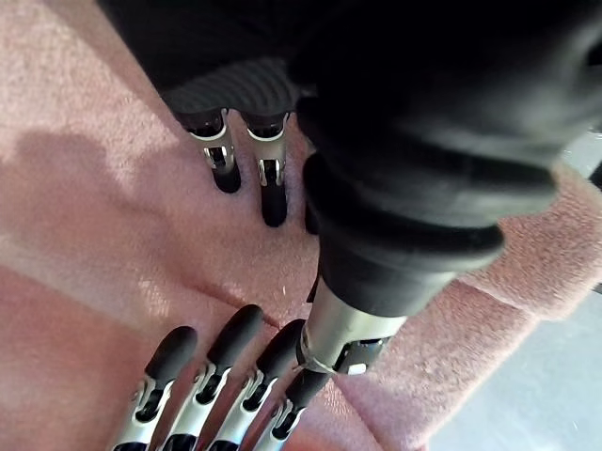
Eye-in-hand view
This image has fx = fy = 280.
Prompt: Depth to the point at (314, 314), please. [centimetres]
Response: 8.3

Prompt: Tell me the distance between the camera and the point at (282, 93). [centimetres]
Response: 6.9

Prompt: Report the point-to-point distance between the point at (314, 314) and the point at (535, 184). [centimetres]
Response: 6.0

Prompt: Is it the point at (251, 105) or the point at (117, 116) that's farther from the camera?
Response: point at (117, 116)

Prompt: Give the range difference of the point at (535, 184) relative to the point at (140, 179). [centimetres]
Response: -10.0

